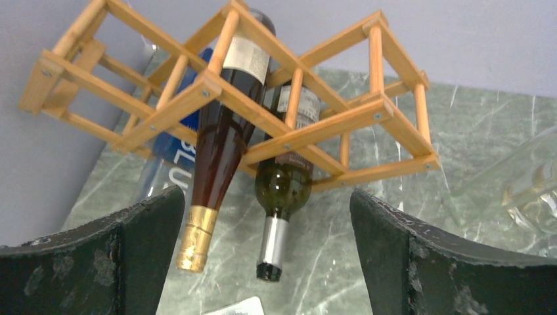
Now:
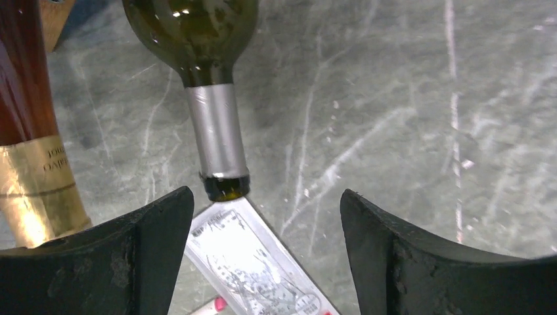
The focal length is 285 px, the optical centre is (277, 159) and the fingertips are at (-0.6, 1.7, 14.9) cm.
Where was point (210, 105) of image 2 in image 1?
[277, 227]
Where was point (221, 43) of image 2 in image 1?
[289, 204]
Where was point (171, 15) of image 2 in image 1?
[275, 187]
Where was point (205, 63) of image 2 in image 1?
[280, 208]
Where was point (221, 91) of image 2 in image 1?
[283, 223]
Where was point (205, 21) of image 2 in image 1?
[286, 193]
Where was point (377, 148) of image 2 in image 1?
[355, 299]
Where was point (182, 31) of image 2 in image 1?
[275, 194]
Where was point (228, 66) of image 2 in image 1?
[289, 214]
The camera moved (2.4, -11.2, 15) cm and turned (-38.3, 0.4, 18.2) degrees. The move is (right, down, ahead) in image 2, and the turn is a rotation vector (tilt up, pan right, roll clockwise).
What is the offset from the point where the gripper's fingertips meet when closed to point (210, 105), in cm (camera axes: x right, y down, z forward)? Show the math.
Same point in image 1: (277, 227)
Lens distortion: small
Corrected for the turn = (277, 227) rotated by (38.3, -0.4, -18.2) degrees = (265, 27)
Shift in y = 27 - 105 = -78 px
Pixels from centre = 27 - 159 = -132 px
Depth = (focal length · move down - pixels from centre · move ahead) / shift = (285 · (-11.2) - (-132) · 15) / (-78) = (-3192 - (-1980)) / (-78) = -1212 / (-78) = 15.5 cm
Right of the camera = (x - centre x) · depth / focal length = (210 - 277) · 15.5 / 285 = -3.6 cm
Down from the camera = (y - centre y) · depth / focal length = (105 - 159) · 15.5 / 285 = -2.9 cm
From the fingertips = (right, down, depth) - fingertips = (-3.6, -2.9, 15.5) - (-0.6, 1.7, 14.9) = (-3.0, -4.6, 0.6) cm
Between the fingers? no
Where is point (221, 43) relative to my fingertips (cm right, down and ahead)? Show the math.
Same point in image 1: (289, 204)
Lens distortion: small
Corrected for the turn = (289, 204) rotated by (38.3, -0.4, -18.2) degrees = (270, -4)
Shift in x = 270 - 221 = 49 px
Pixels from centre = 270 - 277 = -7 px
Depth = (focal length · move right - pixels from centre · move ahead) / shift = (285 · 2.4 - (-7) · 15) / 49 = (684 - (-105)) / 49 = 789 / 49 = 16.1 cm
Right of the camera = (x - centre x) · depth / focal length = (221 - 277) · 16.1 / 285 = -3.2 cm
Down from the camera = (y - centre y) · depth / focal length = (43 - 159) · 16.1 / 285 = -6.6 cm
From the fingertips = (right, down, depth) - fingertips = (-3.2, -6.6, 16.1) - (-0.6, 1.7, 14.9) = (-2.6, -8.3, 1.2) cm
Between the fingers? no
